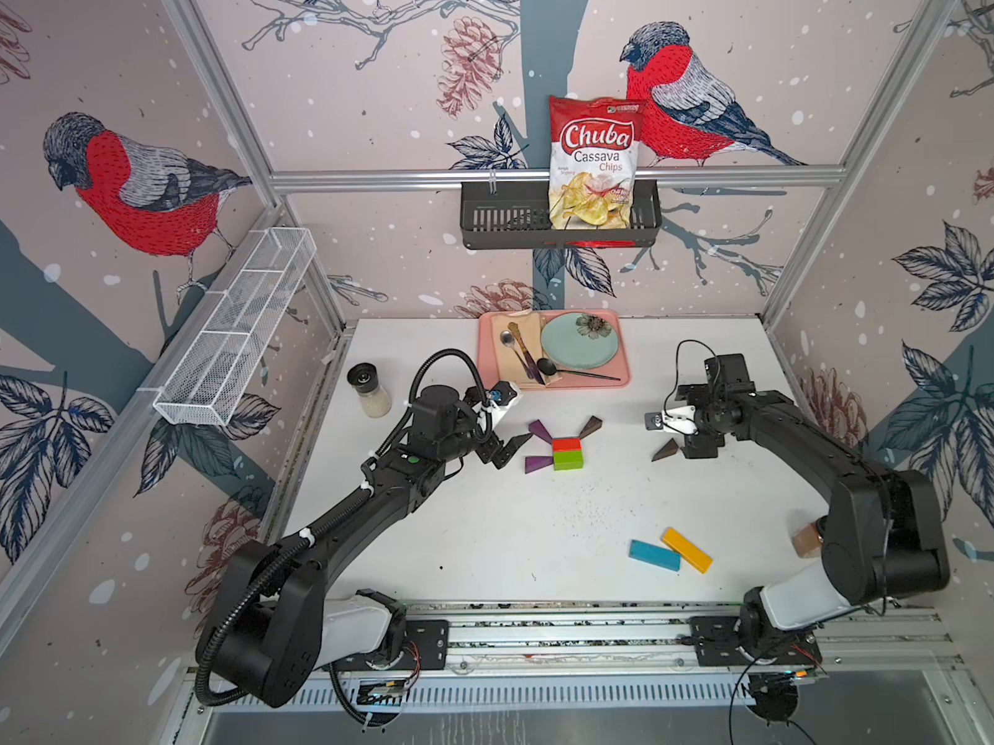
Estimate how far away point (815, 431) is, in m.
0.57
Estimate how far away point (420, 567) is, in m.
0.83
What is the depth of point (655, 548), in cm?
84.7
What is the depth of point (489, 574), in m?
0.82
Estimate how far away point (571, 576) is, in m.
0.82
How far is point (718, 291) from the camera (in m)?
1.22
